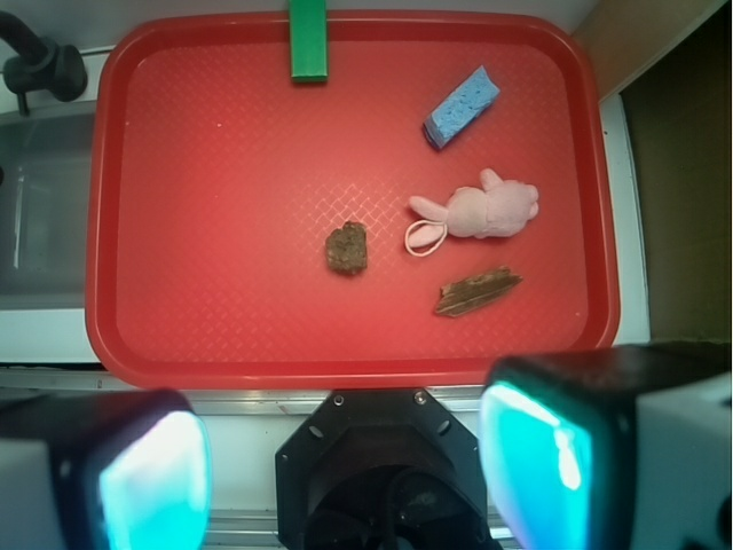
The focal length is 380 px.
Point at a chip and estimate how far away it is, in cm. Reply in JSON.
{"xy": [478, 290], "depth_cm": 27.9}
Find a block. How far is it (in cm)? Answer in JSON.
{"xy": [306, 40], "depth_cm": 28.6}
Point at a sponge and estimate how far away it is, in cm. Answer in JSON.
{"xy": [460, 107], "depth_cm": 28.0}
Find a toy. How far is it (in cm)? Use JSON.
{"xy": [480, 212], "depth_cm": 26.0}
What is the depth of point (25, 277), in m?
0.285
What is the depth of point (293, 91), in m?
0.299
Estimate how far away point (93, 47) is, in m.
0.300
